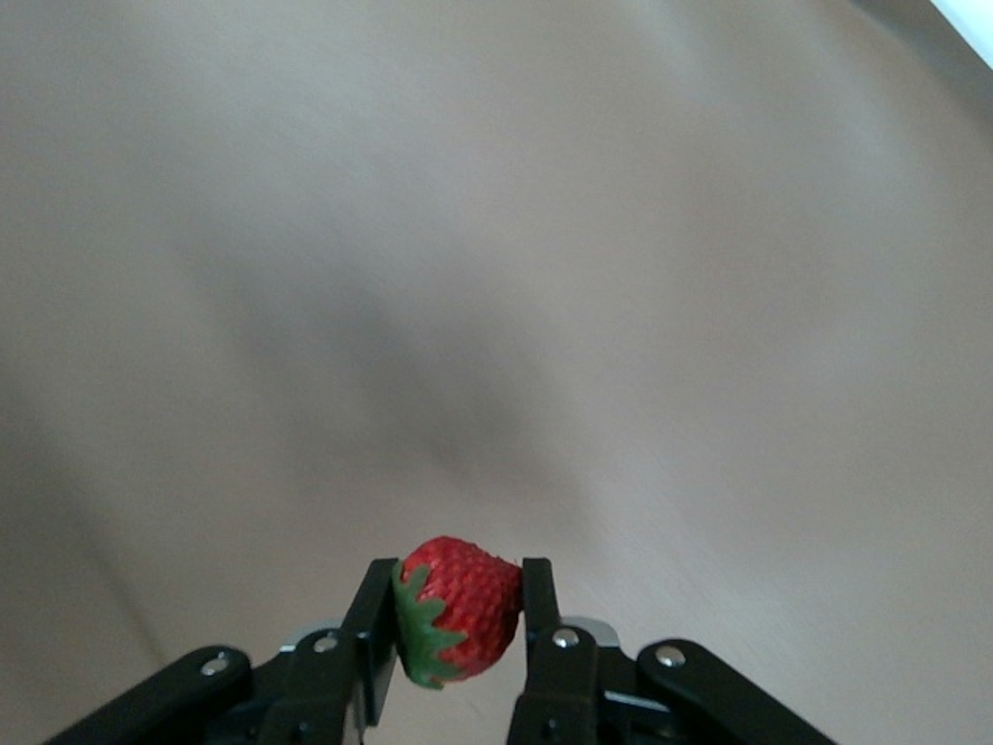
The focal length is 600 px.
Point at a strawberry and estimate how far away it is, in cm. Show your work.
Pixel: (456, 593)
Edge pixels: (455, 539), (462, 679)
Size in pixels = √((462 - 455)² + (679 - 539)²) = 140 px
Real size ≈ 3.1 cm
Depth = focal length · real size / size in pixels = 600 · 3.1 / 140 = 13.3 cm
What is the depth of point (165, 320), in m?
0.253
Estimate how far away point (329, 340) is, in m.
0.249
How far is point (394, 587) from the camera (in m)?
0.144
